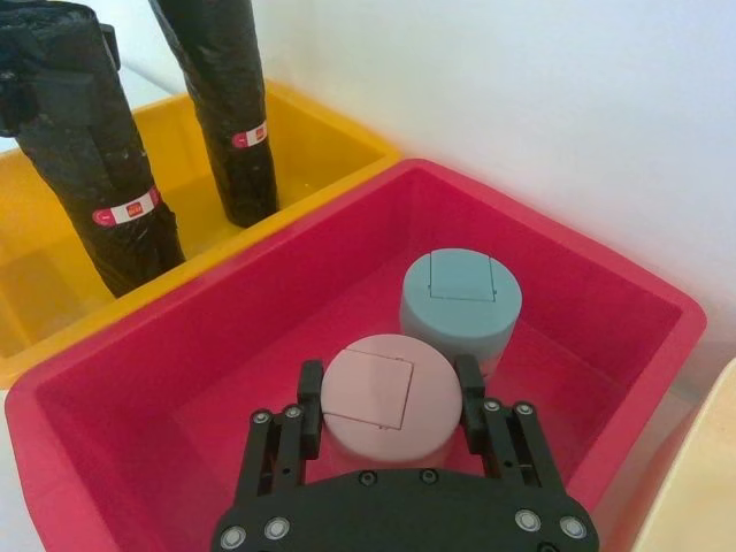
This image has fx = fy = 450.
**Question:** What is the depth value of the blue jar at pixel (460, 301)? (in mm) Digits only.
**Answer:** 186

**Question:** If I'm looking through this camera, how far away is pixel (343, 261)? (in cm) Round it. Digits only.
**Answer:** 27

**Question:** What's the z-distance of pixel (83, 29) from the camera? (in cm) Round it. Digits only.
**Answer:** 18

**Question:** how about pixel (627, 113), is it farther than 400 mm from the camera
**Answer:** no

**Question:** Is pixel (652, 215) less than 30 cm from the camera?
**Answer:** yes

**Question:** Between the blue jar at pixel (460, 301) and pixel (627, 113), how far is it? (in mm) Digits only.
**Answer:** 117

